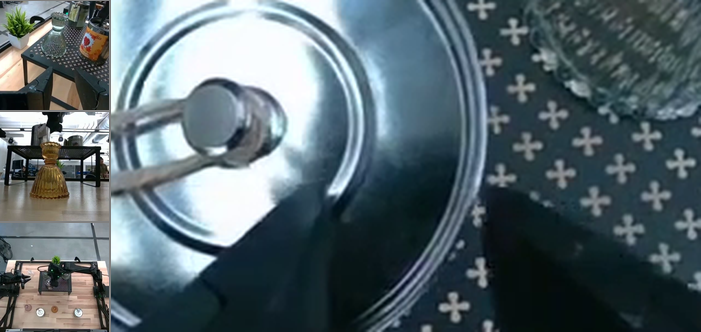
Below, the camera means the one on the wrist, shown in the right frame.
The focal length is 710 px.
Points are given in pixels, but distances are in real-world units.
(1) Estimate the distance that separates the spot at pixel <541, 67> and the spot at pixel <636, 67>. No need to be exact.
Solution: About 1 inch.
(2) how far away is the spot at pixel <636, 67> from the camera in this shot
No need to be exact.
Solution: About 7 inches.
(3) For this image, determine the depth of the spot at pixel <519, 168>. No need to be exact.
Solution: About 7 inches.
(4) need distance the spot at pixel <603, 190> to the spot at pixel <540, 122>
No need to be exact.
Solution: About 1 inch.
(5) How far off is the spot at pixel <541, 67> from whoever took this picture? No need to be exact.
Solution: About 7 inches.
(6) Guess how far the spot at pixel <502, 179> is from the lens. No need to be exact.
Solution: About 7 inches.
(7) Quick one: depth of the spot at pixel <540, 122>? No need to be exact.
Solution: About 7 inches.
